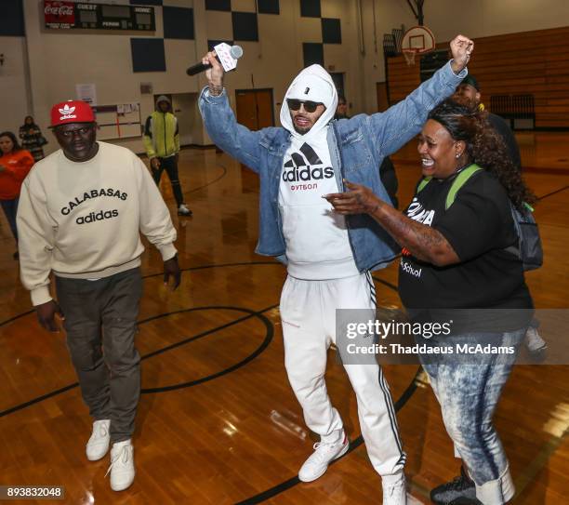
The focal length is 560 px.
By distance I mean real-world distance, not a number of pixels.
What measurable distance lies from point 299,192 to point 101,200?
0.99 m

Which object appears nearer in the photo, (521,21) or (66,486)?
(66,486)

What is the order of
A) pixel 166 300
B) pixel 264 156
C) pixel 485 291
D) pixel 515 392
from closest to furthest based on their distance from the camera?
pixel 485 291 → pixel 264 156 → pixel 515 392 → pixel 166 300

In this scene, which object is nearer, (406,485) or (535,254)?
(535,254)

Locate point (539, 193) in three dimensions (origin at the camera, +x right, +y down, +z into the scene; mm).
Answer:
(3831, -879, 8422)

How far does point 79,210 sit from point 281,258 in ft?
3.14

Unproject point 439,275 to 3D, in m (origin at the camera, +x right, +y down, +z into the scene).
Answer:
(0.51, 0.08, 1.86)

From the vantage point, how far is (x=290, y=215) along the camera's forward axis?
7.50 feet

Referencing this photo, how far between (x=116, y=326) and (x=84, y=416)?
913 millimetres

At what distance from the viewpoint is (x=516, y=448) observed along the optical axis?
2.67 m

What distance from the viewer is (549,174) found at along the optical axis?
10.0m

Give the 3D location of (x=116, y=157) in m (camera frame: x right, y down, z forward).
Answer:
(-0.81, -0.46, 2.71)

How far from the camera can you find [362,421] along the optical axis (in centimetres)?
225

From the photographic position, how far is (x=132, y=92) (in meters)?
17.0

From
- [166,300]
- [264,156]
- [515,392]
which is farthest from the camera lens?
[166,300]

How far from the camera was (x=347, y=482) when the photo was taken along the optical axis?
2531 millimetres

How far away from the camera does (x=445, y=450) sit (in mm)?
2699

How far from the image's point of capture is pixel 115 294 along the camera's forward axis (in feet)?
9.01

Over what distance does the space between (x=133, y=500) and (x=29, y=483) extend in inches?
22.8

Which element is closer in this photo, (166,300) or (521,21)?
(166,300)

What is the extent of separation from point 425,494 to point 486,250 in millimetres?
1242

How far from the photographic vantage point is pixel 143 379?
3.71 m

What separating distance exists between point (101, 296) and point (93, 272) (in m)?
0.12
